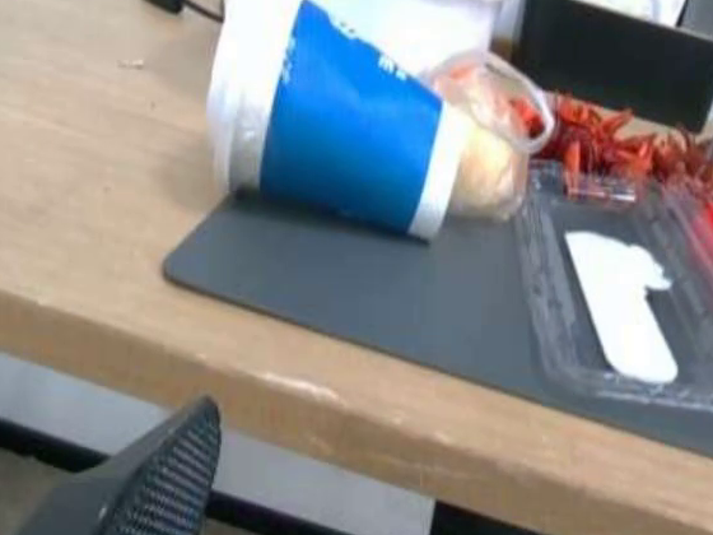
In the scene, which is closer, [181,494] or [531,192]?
[181,494]

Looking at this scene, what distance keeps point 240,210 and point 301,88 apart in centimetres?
5.8

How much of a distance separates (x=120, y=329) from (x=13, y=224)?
0.081m

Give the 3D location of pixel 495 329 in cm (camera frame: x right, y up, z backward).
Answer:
(6.3, -2.1, -27.3)

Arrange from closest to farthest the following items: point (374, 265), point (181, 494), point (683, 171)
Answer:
point (181, 494) → point (374, 265) → point (683, 171)

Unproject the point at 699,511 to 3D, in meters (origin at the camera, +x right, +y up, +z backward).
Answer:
(0.121, -0.064, -0.201)

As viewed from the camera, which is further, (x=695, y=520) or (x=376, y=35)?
(x=376, y=35)

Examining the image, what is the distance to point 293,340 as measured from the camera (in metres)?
0.246

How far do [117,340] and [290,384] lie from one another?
0.066 m

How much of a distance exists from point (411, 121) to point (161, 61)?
0.273 metres

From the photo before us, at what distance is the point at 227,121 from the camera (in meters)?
0.295

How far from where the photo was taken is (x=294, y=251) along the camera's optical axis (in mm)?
298

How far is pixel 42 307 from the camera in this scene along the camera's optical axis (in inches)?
9.46

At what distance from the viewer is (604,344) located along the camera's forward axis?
0.898 feet

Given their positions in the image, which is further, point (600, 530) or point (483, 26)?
point (483, 26)

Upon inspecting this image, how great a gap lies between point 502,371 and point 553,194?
0.598 feet

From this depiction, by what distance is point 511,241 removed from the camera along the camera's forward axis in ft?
1.149

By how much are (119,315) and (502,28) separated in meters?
0.610

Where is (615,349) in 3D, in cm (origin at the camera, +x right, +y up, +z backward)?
(11.9, -2.8, -27.1)

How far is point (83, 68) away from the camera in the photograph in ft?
1.515

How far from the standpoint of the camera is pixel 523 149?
14.37 inches

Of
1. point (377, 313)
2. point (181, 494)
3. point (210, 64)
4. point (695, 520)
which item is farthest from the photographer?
point (210, 64)

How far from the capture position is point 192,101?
0.445 m
